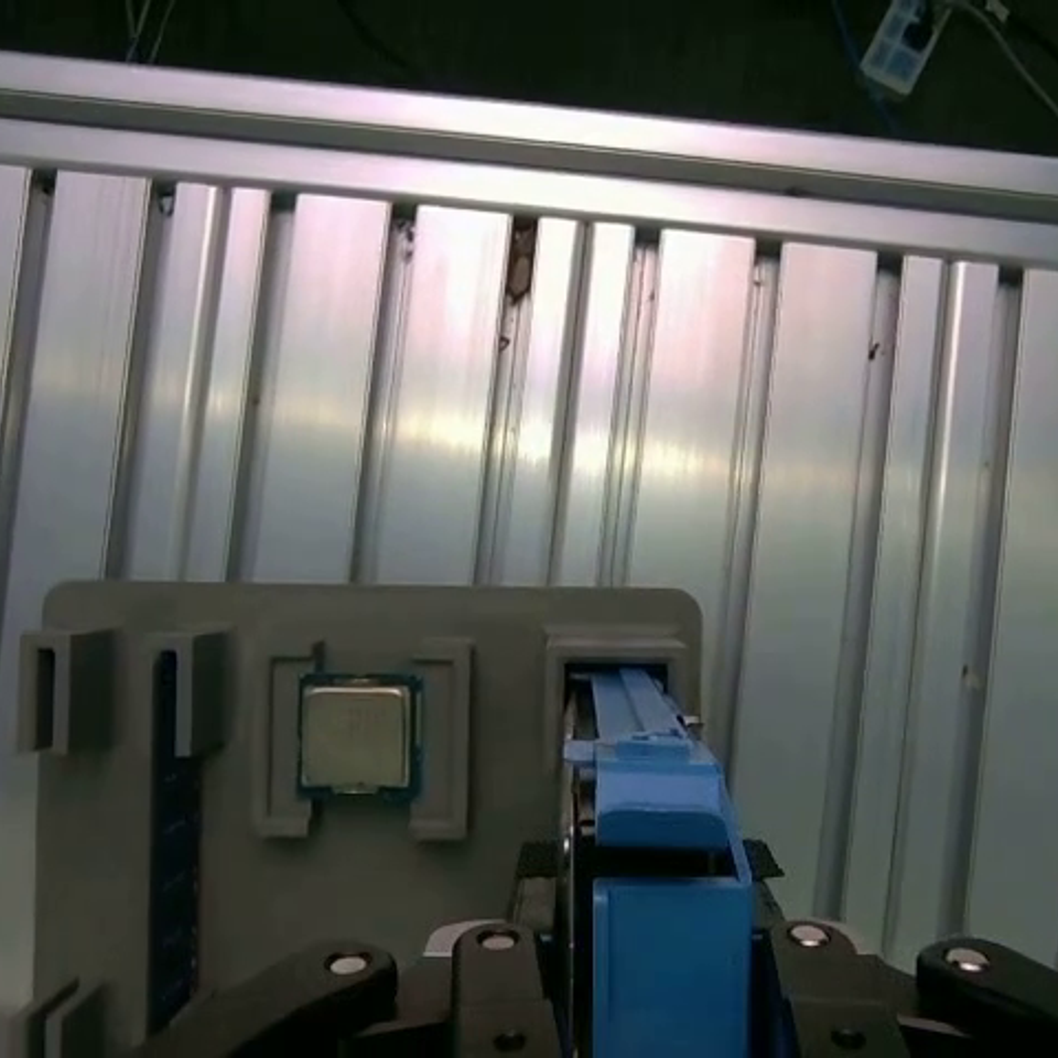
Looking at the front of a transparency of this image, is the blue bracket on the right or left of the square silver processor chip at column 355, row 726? Right.
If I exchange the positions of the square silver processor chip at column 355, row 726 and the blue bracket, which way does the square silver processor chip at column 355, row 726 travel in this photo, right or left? Right.
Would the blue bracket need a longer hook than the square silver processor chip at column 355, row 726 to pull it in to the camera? No.
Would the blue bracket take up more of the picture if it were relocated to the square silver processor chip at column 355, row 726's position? No.
